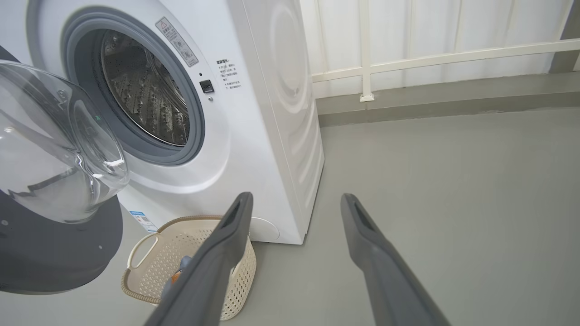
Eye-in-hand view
(1) How far into the scene is the point at (117, 313), counting from the camera, in cm?
Solution: About 56.4 cm.
(2) What's the depth to the point at (401, 228), in cm?
Solution: About 58.0 cm.
(3) Okay, the point at (364, 106) versus the point at (379, 185): which one's closer to the camera?
Solution: The point at (379, 185).
(4) What depth does the camera see the point at (378, 72) at, in cm?
Solution: About 108.8 cm.
(5) Which is the far one, the point at (216, 113) or the point at (57, 257)?
Solution: The point at (216, 113).
